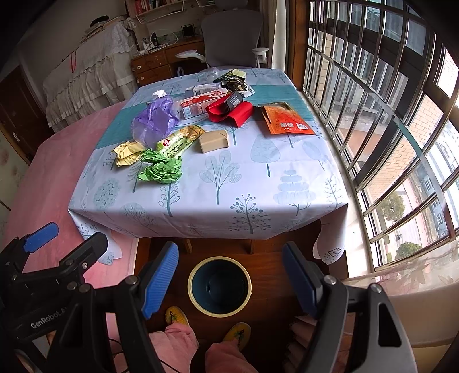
(1) If a robot used the orange packet @ 286,119's position as its estimate of where the green snack wrapper is, which way would that estimate be off in the image, left or right?
Solution: right
(2) Stitching this image onto the right end of a panorama, would the purple plastic bag @ 155,120 sit nearer the stitch line than the far edge?
Solution: yes
